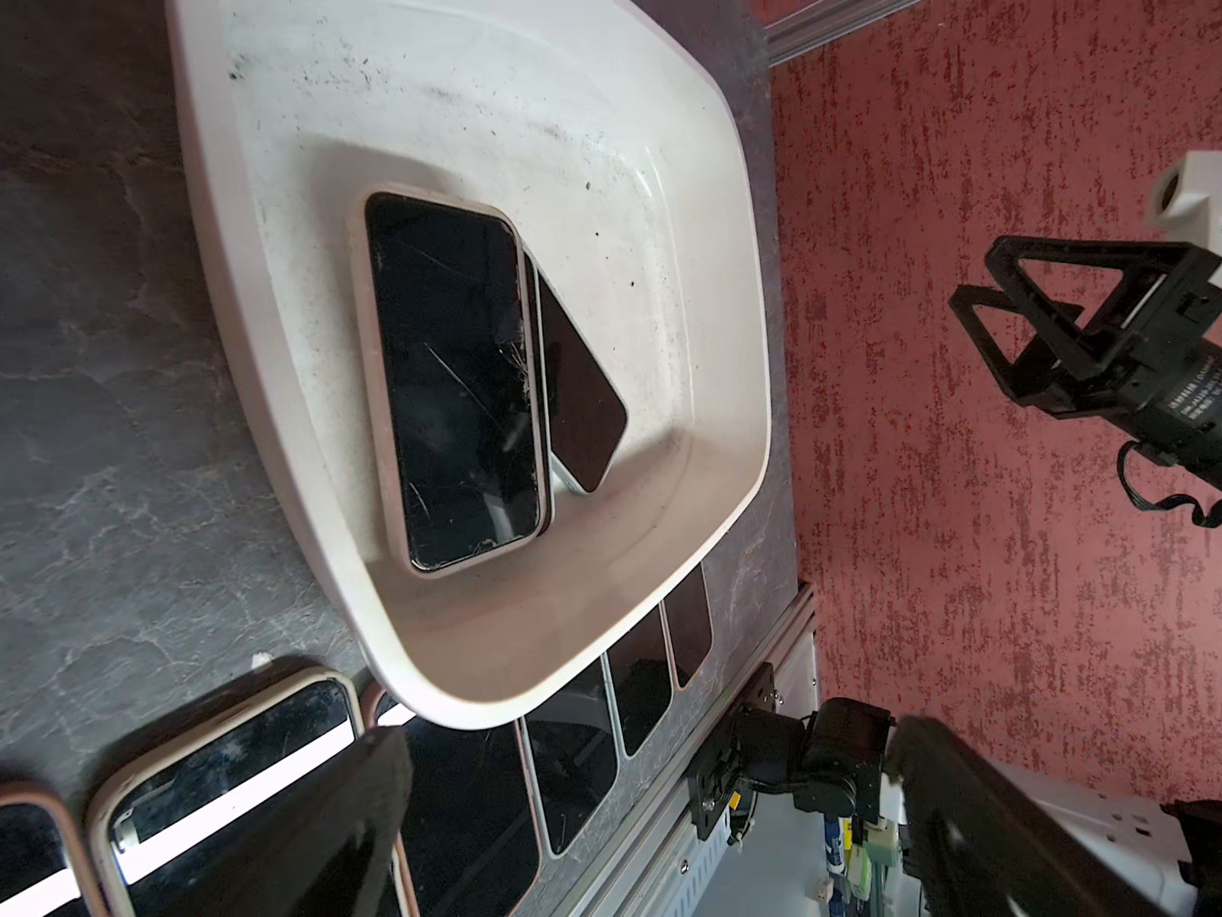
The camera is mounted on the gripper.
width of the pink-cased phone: 3.3 inches
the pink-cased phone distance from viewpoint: 9.1 inches
